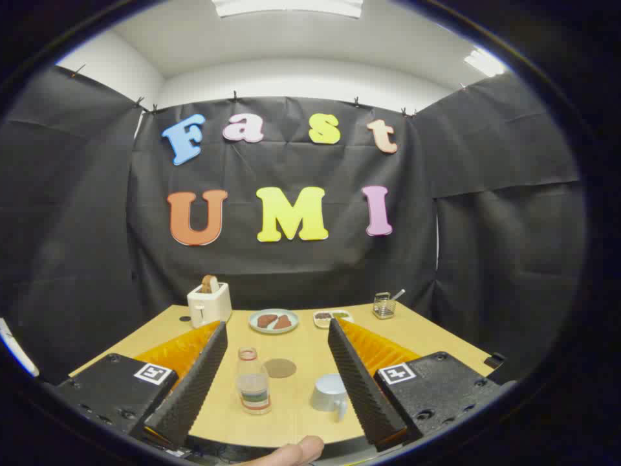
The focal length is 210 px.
Prompt: What's the camera depth reading for the pale wooden table near <304, 353>?
Options: 109.5 centimetres | 52.9 centimetres | 25.5 centimetres
Response: 52.9 centimetres

Prompt: Does the white cup near <330, 393> lie farther from the camera than the surface at <97, 261>?
Options: No | Yes
Response: No

Prompt: Would you say the surface at <254, 219> or the flat round brown coaster near <280, 368> is farther from the camera?
Options: the surface at <254, 219> | the flat round brown coaster near <280, 368>
Response: the surface at <254, 219>

